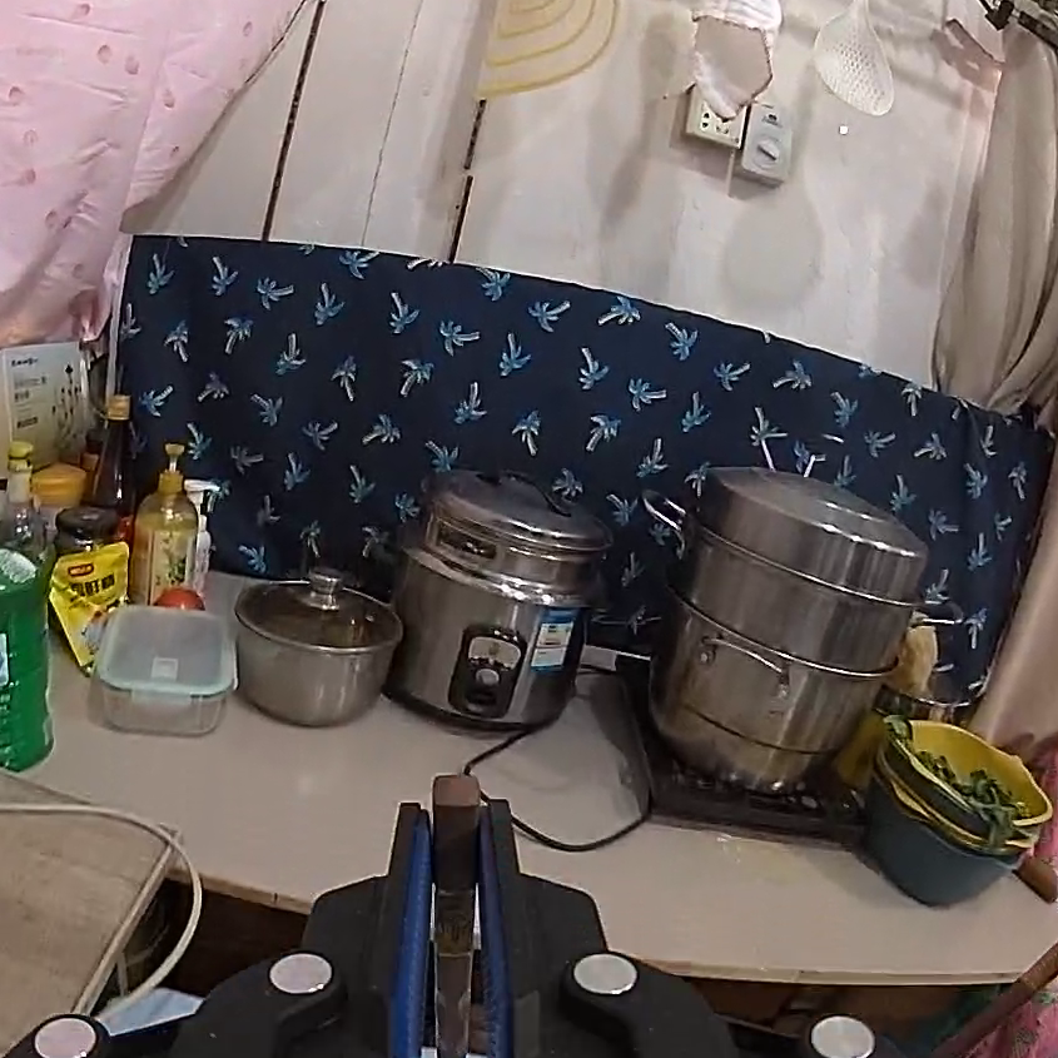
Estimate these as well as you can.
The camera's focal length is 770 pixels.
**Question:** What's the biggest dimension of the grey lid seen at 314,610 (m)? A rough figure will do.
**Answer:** About 0.18 m, I think.

